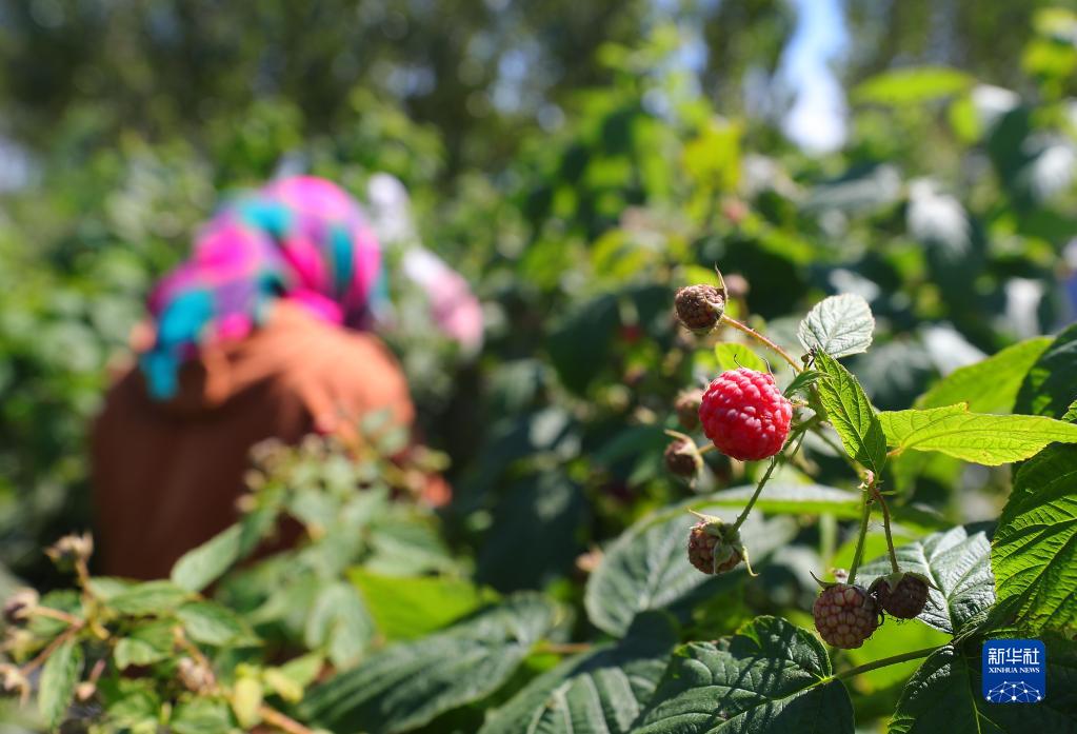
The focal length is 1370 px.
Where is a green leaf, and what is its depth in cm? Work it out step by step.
Location: (431, 672)
Endpoints: (303, 719), (558, 613)
Size in pixels = sqrt((558 - 303)^2 + (719 - 613)^2) = 276 px
Real size ≈ 7.7 cm
Distance = focal length * real size / size in pixels = 1370 * 7.7 / 276 = 38.2 cm
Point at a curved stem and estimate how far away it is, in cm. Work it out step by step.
Location: (885, 661)
Endpoints: (834, 676), (940, 646)
Size in pixels = sqrt((940 - 834)^2 + (676 - 646)^2) = 110 px
Real size ≈ 2.3 cm
Distance = focal length * real size / size in pixels = 1370 * 2.3 / 110 = 28.6 cm
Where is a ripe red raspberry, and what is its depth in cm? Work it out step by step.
Location: (745, 414)
Endpoints: (716, 377), (776, 453)
Size in pixels = sqrt((776 - 716)^2 + (453 - 377)^2) = 97 px
Real size ≈ 2.0 cm
Distance = focal length * real size / size in pixels = 1370 * 2.0 / 97 = 28.2 cm
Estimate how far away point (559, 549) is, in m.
0.484
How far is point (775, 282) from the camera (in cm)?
47.6
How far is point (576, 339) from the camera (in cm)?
52.0
